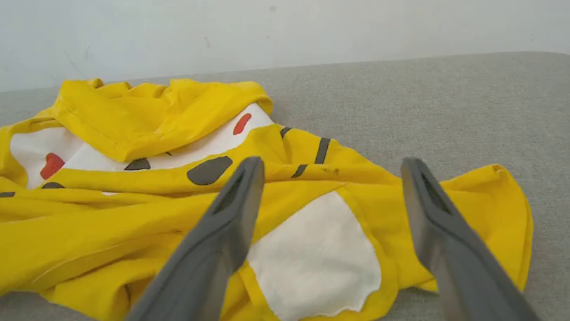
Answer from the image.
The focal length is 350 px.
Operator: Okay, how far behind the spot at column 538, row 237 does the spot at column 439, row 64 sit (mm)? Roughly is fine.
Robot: 203 millimeters
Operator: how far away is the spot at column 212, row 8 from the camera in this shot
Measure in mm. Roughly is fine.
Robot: 560 millimeters
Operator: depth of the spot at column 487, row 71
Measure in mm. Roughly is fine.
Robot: 366 millimeters
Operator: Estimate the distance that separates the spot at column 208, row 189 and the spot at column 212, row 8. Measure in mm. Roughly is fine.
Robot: 428 millimeters
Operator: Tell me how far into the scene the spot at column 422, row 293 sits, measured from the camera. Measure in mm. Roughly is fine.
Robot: 186 millimeters
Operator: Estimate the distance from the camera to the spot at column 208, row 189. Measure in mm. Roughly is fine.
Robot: 231 millimeters
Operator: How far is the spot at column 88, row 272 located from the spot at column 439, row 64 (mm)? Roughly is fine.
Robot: 392 millimeters
